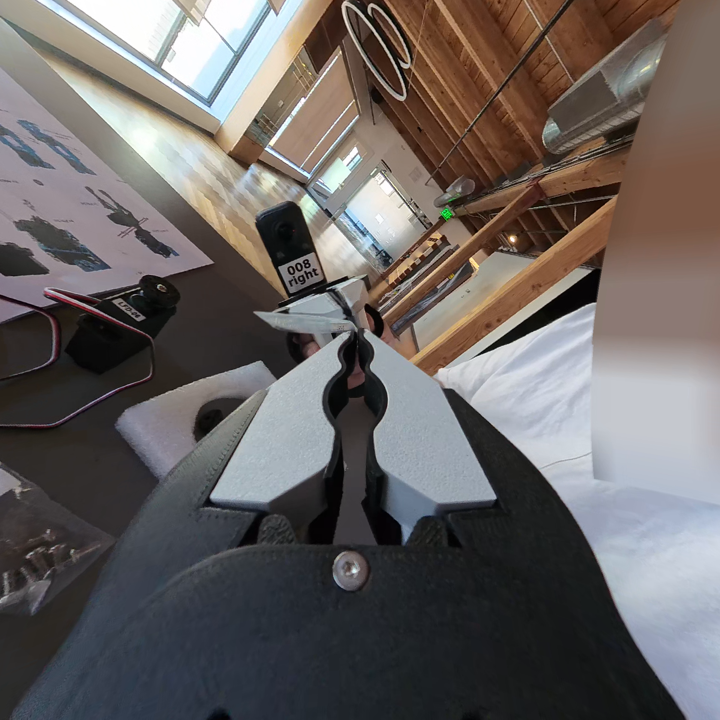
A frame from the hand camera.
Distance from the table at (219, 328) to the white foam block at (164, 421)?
approx 12.4 cm
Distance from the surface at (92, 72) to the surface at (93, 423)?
approx 493.6 cm
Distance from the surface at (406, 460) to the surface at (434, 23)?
approx 636.3 cm
